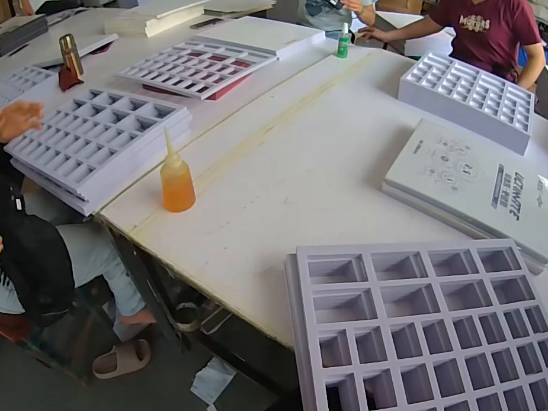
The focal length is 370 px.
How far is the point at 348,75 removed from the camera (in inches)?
46.28

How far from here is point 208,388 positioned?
3.657 feet

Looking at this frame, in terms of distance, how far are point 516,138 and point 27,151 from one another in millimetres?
1357

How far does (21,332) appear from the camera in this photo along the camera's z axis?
0.752 meters

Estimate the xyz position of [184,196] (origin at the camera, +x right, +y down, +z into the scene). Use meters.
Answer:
(-0.172, -0.019, 0.690)

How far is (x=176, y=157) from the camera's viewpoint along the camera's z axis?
0.648m

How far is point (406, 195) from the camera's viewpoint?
0.731m

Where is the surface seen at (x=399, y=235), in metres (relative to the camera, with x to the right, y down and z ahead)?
(0.240, 0.054, 0.672)

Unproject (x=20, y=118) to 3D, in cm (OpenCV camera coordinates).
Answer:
(-50.8, -19.6, 59.0)

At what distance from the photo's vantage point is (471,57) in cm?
136.1

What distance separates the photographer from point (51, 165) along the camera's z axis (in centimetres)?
72.3

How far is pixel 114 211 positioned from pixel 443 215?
0.675 metres

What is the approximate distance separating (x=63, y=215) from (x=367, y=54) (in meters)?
1.220

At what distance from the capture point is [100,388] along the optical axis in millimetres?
1075

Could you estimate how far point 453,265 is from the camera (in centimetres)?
60.1

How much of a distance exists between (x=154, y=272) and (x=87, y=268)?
186 millimetres
